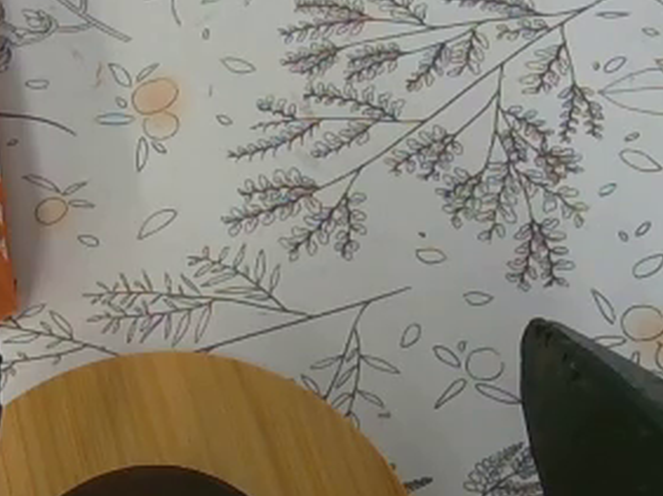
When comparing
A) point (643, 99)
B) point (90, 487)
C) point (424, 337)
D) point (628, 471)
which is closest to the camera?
point (628, 471)

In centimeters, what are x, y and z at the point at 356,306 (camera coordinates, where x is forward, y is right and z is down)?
(22.0, 0.5, 1.4)

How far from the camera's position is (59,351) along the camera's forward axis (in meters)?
0.221

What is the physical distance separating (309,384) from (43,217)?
0.275ft

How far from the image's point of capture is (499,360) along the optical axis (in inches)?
8.34

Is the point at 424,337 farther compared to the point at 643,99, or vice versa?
the point at 643,99

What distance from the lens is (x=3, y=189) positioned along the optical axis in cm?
23.9

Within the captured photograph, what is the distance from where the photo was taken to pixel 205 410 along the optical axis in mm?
199

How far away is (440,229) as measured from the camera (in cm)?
22.7

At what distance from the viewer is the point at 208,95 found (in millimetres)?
248

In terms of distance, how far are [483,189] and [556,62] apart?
0.139 ft

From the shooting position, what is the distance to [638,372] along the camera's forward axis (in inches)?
4.77

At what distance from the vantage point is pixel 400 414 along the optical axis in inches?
8.20

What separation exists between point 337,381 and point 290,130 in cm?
6.9

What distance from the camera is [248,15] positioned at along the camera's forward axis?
10.19 inches

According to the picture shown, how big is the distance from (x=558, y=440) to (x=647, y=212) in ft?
0.344

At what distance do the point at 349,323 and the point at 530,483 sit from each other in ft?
0.175

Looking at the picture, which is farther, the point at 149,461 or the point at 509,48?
the point at 509,48

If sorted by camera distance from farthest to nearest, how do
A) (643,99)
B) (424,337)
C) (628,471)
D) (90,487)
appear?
(643,99)
(424,337)
(90,487)
(628,471)

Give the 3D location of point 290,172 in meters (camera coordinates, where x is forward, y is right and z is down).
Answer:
(0.237, -0.011, -0.019)

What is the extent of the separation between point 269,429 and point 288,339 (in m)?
0.027

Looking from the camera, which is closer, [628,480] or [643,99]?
[628,480]

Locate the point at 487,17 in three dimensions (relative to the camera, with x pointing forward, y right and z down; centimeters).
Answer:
(25.2, 4.2, -6.2)
